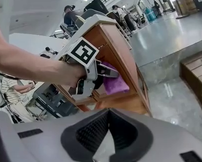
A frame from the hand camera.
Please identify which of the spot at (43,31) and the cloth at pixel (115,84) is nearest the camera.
the cloth at pixel (115,84)

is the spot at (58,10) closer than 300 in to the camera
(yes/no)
yes

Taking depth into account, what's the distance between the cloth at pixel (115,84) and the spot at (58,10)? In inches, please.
279.2 in

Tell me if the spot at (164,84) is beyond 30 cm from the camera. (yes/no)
yes

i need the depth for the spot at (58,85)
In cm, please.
57.2 cm

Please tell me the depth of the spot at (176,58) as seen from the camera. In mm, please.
467 mm

